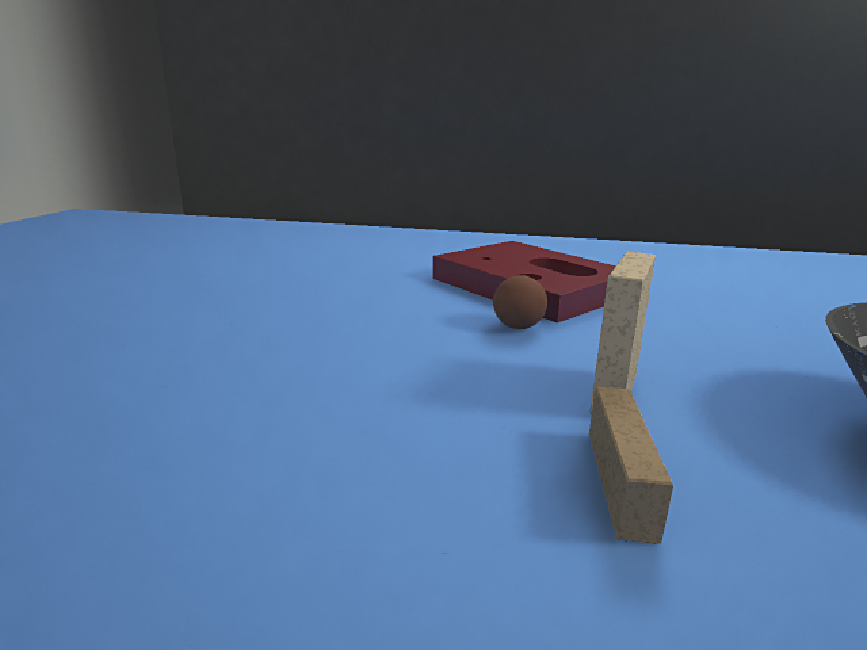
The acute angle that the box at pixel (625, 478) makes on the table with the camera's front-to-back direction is 6°.
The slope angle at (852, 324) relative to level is 54°.
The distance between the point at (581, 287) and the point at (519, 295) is 7.4 cm.
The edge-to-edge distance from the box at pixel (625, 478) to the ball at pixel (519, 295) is 13.1 cm.
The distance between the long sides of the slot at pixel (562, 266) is 3.5 cm.
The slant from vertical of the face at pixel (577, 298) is 1°.
